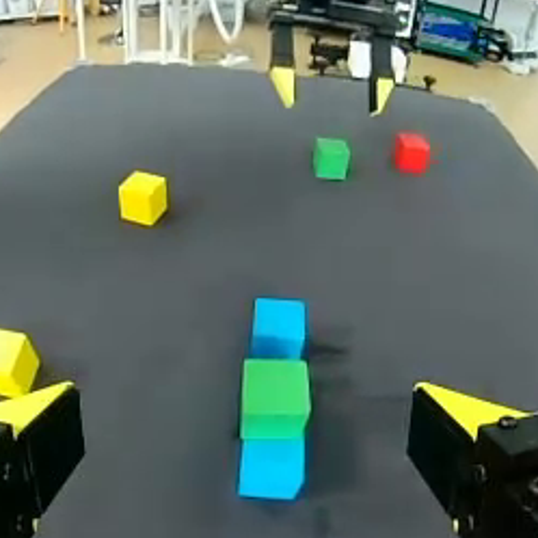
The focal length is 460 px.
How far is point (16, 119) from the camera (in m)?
0.515
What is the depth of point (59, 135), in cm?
48.9
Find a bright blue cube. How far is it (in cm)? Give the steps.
Pixel: (279, 320)
Edges: (253, 327), (305, 330)
Span in the image = sqrt((305 - 253)**2 + (330 - 327)**2) = 52 px
Real span ~ 3.0 cm
Distance = focal length * real span / span in the image = 460 * 3.0 / 52 = 26.5 cm
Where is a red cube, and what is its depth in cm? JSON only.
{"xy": [409, 150], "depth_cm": 46.2}
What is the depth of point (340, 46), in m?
2.860
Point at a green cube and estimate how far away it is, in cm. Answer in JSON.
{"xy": [275, 402], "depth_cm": 19.3}
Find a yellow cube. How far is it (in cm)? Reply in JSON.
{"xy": [5, 359], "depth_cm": 22.4}
